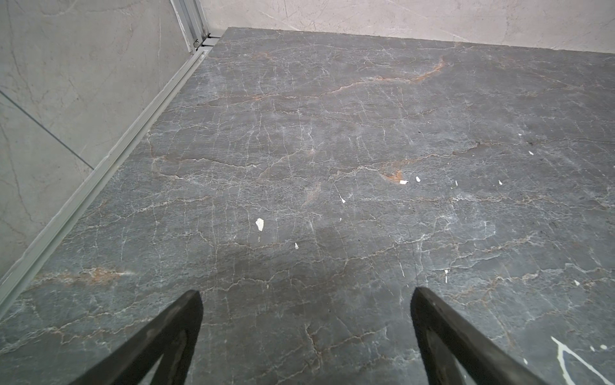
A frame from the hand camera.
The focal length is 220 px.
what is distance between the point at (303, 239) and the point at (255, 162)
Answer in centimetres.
about 8.6 cm
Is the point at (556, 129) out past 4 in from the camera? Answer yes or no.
yes
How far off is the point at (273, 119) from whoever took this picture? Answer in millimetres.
about 238 mm
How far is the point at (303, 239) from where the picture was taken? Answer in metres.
about 0.164 m
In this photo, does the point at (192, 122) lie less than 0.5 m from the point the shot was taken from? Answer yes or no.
yes
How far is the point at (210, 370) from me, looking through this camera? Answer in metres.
about 0.122 m
